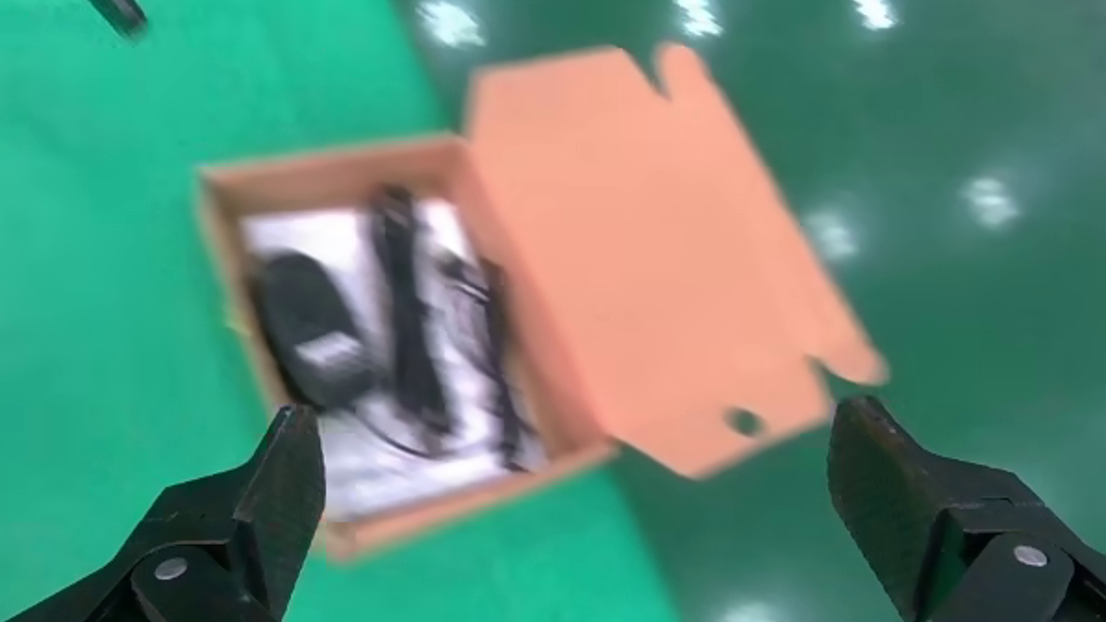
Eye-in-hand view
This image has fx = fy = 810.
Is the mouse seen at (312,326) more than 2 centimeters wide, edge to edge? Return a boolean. True
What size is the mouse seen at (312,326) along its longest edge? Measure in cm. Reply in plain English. 10.7 centimeters, roughly.
